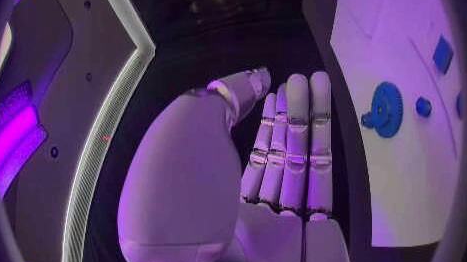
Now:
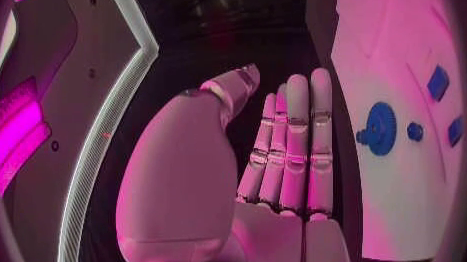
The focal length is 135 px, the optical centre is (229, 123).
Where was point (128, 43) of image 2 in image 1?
[124, 44]
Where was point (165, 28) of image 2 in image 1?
[161, 27]
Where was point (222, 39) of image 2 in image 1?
[219, 35]
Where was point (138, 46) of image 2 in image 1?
[134, 46]
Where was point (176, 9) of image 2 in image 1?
[171, 7]
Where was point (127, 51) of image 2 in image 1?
[123, 52]
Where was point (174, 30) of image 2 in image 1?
[170, 29]
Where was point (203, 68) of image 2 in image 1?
[200, 64]
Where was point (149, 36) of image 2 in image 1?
[145, 36]
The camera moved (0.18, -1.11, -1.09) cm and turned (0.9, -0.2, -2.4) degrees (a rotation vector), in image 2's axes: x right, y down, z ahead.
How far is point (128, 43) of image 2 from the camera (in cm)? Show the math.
Match in image 1: (124, 44)
Lens distortion: too large to triangulate
Depth ~ 120.5 cm
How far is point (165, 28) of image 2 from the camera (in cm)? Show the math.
Match in image 1: (161, 27)
Lens distortion: too large to triangulate
Depth ~ 134.9 cm
